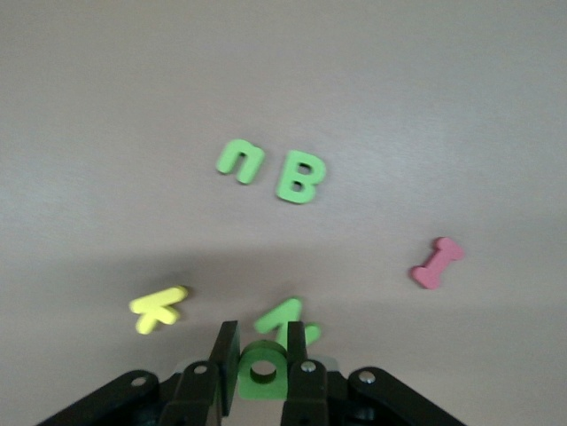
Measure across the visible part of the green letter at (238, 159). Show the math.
Actual size ≈ 2.5 cm
Opposite edges: (222, 151), (258, 169)
Apparent size = √((258 − 222)² + (169 − 151)²) = 40 px
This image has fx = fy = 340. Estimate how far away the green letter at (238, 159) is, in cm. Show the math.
Depth = focal length × actual size ÷ apparent size = 340 × 2.5 ÷ 40 = 21.2 cm
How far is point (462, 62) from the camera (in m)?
0.215
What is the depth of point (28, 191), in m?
0.223
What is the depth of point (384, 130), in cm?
21.7
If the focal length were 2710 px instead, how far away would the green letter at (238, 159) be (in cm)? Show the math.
Depth = focal length × actual size ÷ apparent size = 2710 × 2.5 ÷ 40 = 169.4 cm
